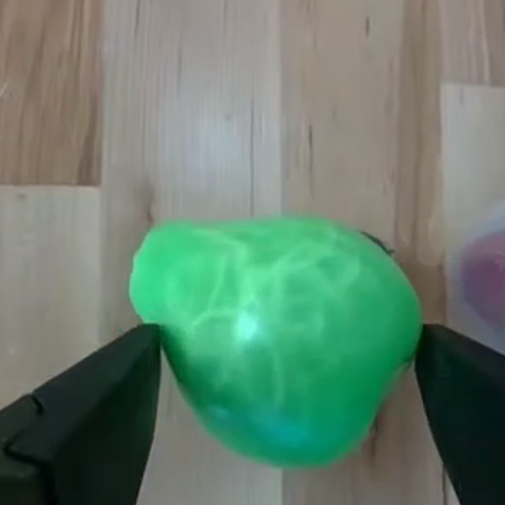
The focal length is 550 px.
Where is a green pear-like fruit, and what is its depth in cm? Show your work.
Location: (277, 296)
Endpoints: (164, 341), (417, 341)
Apparent size = 417 - 164 = 253 px
Physical size ≈ 4.7 cm
Depth = focal length × physical size / apparent size = 550 × 4.7 / 253 = 10.2 cm
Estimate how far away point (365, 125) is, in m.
0.141
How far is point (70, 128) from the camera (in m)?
0.129
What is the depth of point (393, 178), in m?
0.141
